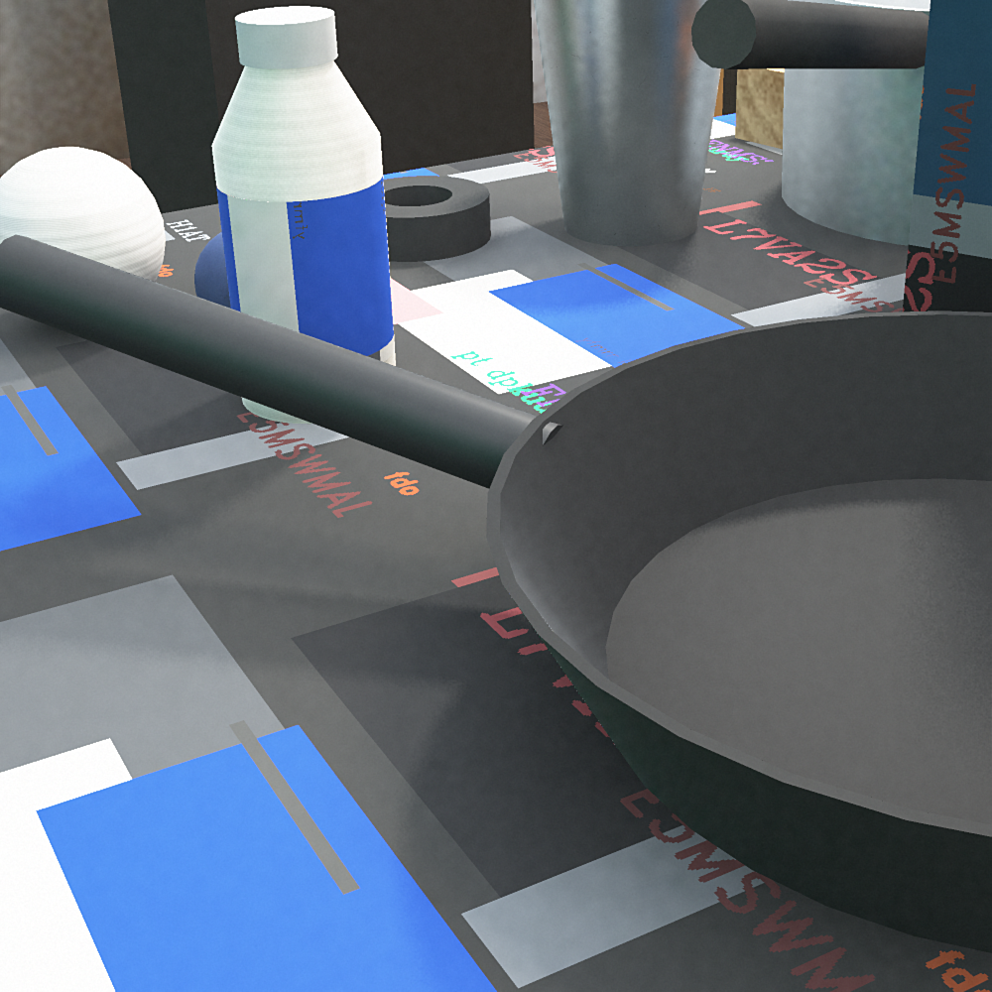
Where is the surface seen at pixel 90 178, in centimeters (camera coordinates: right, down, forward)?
(-14.5, -11.4, 55.5)

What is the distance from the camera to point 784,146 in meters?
0.70

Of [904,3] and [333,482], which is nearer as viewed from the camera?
[333,482]

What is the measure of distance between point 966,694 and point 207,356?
0.21m

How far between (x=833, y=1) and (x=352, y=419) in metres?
0.34

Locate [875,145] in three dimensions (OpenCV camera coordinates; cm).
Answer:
(15.5, -14.4, 63.4)

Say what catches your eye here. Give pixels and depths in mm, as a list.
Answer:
- bottle [303,190]: 468 mm

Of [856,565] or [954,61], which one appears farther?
[954,61]

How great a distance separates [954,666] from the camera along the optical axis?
0.36m

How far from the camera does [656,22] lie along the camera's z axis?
23.73 inches

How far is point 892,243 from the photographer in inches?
25.46

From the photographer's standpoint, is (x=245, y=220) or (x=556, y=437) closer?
(x=556, y=437)

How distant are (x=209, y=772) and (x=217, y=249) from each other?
0.27 m

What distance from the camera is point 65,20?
305.0 cm

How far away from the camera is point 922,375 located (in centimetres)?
44.6

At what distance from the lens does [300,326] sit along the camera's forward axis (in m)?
0.49

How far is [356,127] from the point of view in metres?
0.47

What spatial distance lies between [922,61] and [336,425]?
0.32 m
